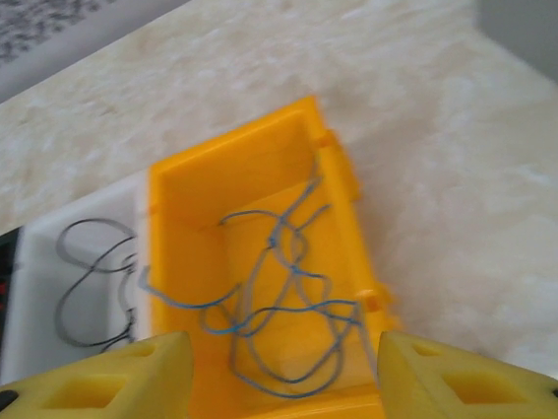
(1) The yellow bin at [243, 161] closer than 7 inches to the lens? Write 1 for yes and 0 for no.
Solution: 0
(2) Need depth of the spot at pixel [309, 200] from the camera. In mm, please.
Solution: Maybe 283 millimeters.
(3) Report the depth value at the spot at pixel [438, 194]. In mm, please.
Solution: Roughly 249 millimeters.
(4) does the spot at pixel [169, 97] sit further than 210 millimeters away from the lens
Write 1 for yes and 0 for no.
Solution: 1
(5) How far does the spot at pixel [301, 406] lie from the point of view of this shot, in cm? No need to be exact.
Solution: I'd estimate 20 centimeters.
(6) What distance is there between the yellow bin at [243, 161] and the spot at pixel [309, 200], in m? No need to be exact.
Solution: Somewhere around 0.06 meters.
